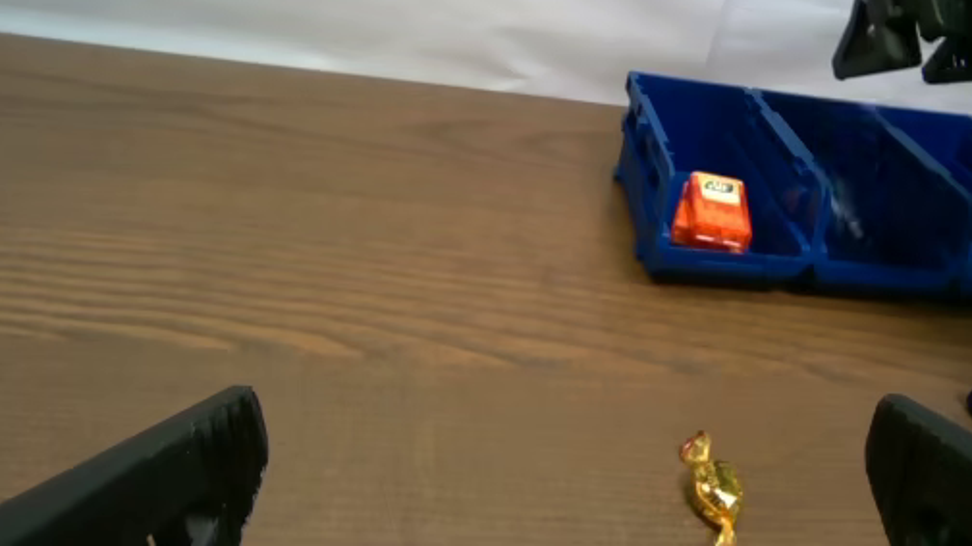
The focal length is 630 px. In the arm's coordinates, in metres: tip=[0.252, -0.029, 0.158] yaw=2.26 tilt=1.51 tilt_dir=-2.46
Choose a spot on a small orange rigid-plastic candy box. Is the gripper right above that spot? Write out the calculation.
Small orange rigid-plastic candy box: at (710, 217)
Where the gripper would land: below the image
Error right in the image ≈ 0.099 m
Error up in the image ≈ 0.270 m
Image right, in the arm's axes = (cos(yaw), sin(yaw)) = (cos(2.26), sin(2.26)) = (-0.636, 0.772)
Image up, in the arm's axes = (-sin(yaw), cos(yaw)) = (-0.772, -0.636)
Move = error right · image right + error up · image up = 0.099 · (-0.636, 0.772) + 0.270 · (-0.772, -0.636) = (-0.271, -0.095) m
Target = tip + move = (0.252, -0.029) + (-0.271, -0.095) = (-0.019, -0.124) m
Distance to move = √((-0.271)² + (-0.095)²) = 0.287 m
Lined up (within 0.02 m)? 0.287 ≥ 0.02, so no
